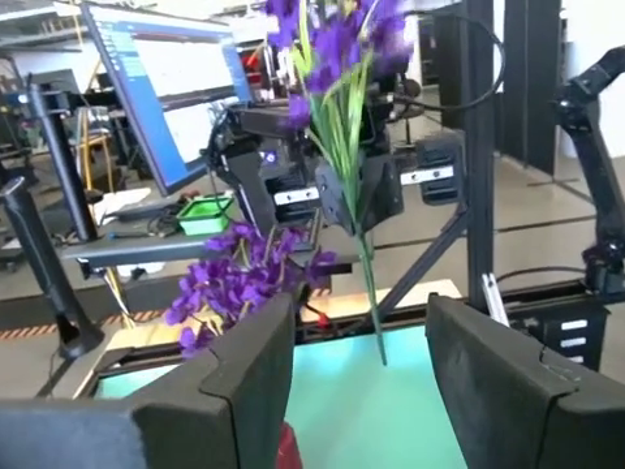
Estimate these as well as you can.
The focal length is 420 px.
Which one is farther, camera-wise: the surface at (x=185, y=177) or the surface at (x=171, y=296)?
the surface at (x=171, y=296)
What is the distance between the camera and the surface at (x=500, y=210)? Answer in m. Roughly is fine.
3.3 meters
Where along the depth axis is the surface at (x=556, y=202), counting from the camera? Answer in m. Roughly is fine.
3.3 meters
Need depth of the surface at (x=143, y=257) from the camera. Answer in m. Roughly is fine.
1.0 meters
